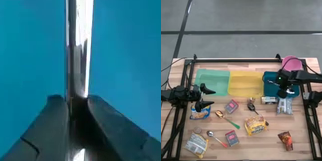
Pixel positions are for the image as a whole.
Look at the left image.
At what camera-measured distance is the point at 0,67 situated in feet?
0.497

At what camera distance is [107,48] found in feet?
0.549

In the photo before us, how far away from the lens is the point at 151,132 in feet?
0.591

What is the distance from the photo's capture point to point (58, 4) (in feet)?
0.502

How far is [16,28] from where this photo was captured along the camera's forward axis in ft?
0.502

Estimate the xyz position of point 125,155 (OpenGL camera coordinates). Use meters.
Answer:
(0.009, -0.016, -0.071)

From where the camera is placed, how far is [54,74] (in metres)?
0.159

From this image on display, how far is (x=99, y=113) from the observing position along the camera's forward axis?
94mm

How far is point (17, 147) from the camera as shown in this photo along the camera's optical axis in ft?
0.236

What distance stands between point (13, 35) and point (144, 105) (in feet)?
0.254

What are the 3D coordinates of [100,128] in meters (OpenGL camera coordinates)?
(0.005, -0.012, -0.085)
